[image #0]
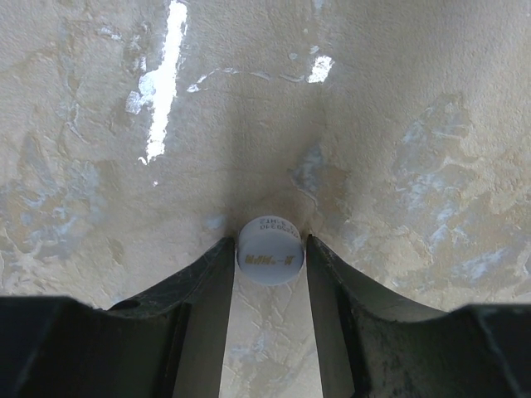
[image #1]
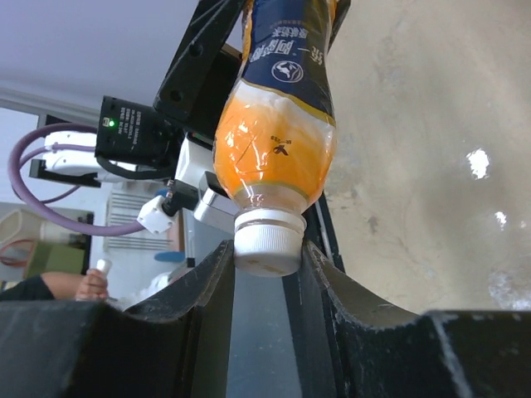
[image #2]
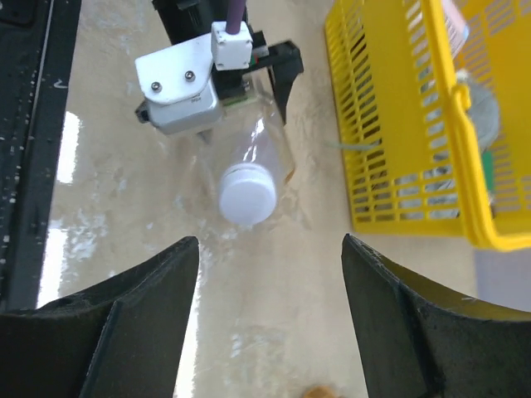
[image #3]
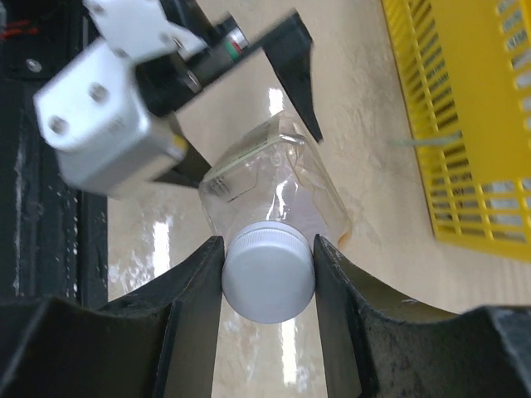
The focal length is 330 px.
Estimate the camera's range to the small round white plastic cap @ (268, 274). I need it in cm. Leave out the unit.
13.1

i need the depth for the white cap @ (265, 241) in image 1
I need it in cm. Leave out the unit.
13.3

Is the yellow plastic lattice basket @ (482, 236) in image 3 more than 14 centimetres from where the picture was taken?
Yep

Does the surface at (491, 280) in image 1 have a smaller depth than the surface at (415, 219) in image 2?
Yep

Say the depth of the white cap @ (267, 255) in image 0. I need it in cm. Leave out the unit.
14.2

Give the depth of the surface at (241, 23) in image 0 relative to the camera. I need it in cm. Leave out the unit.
11.2

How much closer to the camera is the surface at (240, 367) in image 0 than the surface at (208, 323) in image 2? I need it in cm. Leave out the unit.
22.5

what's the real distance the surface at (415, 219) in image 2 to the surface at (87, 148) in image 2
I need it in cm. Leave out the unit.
40.7

